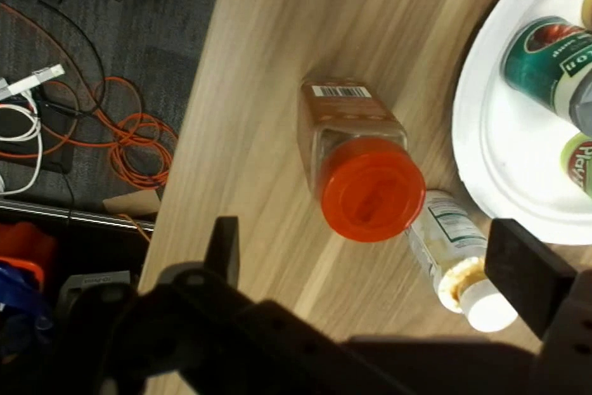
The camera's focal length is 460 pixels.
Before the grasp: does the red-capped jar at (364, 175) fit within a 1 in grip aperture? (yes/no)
no
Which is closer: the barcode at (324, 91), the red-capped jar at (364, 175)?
The red-capped jar, by the look of it.
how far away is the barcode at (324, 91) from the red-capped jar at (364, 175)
About 77 mm.
